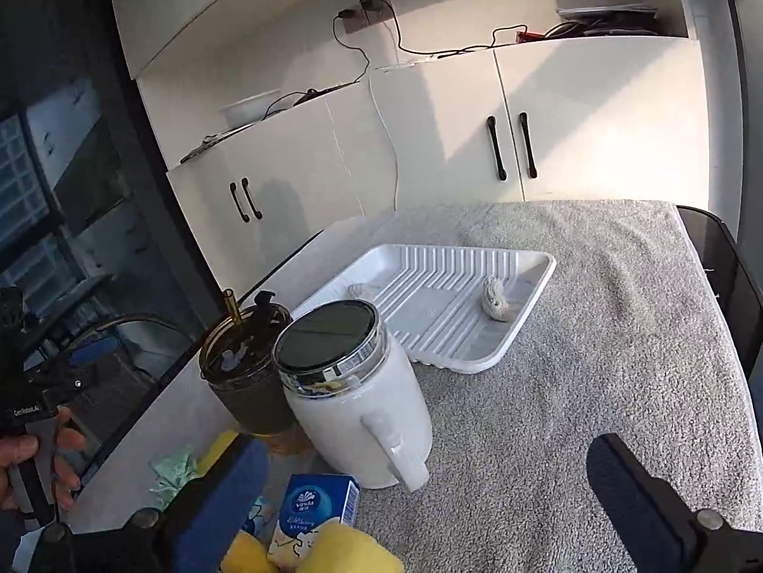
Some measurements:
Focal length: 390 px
Suppose the image is rotated 180 degrees. Which of the chrome lid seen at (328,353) or the yellow egg-shaped sponge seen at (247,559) would end up nearer the bottom edge? Answer: The chrome lid
Is less or more of the yellow egg-shaped sponge found on the photo's right half than on its left half? Answer: Less
If a gradient fades the image to black at its bottom edge, which of the yellow egg-shaped sponge or the chrome lid would be dimmed more? Answer: The yellow egg-shaped sponge
